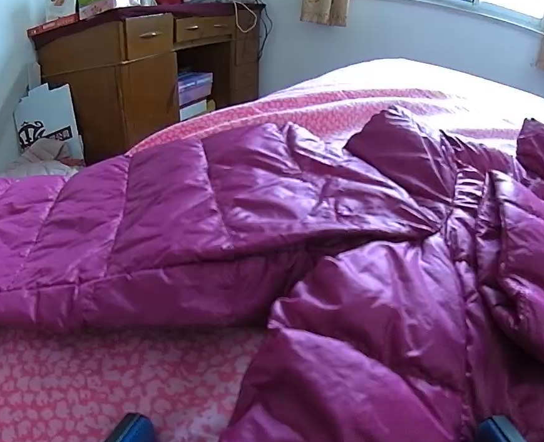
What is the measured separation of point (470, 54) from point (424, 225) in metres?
1.955

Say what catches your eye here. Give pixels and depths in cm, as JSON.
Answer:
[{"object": "cluttered wooden desk", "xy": [136, 65], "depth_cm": 136.6}, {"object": "shiny magenta puffer jacket", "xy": [387, 372], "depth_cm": 8.3}]

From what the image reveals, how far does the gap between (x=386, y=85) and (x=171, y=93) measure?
1287 mm

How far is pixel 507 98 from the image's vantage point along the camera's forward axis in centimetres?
70.9

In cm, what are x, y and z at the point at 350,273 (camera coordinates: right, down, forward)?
(2.2, 1.4, 10.4)

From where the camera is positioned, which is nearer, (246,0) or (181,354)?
(181,354)

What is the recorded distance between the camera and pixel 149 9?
4.342ft

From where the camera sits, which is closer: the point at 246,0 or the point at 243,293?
the point at 243,293

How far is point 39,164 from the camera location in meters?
1.380

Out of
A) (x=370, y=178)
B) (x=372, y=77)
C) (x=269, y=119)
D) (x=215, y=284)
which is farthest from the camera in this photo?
(x=372, y=77)

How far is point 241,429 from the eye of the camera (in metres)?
0.074

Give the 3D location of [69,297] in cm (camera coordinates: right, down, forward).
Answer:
(-6.6, 2.1, 11.0)

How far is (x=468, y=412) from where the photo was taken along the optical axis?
0.082m

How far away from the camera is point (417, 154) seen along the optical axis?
0.633 ft

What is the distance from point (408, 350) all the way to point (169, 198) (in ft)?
0.366

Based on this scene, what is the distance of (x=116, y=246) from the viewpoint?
134 millimetres

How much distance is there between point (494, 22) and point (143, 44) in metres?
1.594

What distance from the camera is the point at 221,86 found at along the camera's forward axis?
6.565 feet
